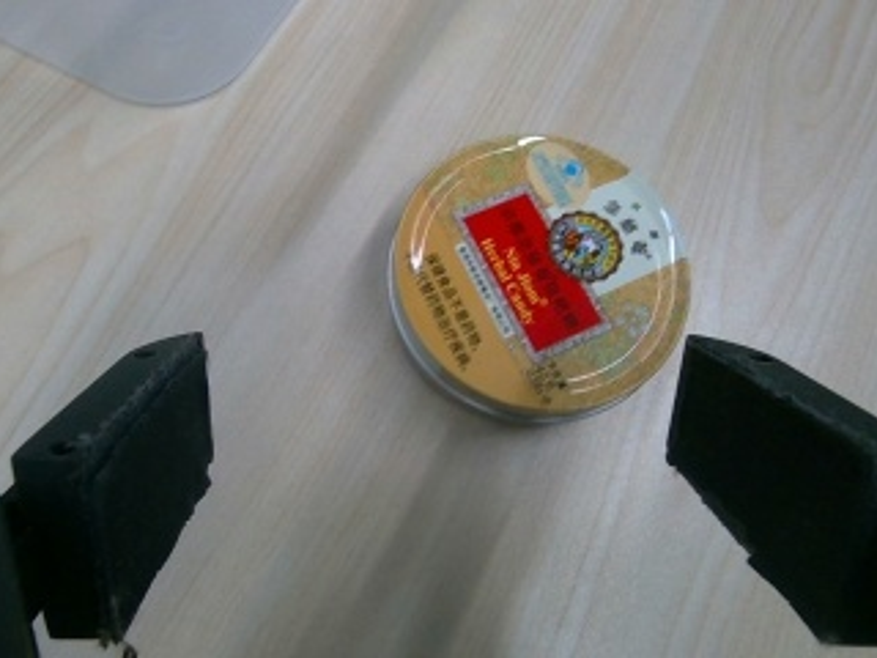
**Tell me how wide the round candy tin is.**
approx. 71 mm

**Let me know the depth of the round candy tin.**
approx. 140 mm

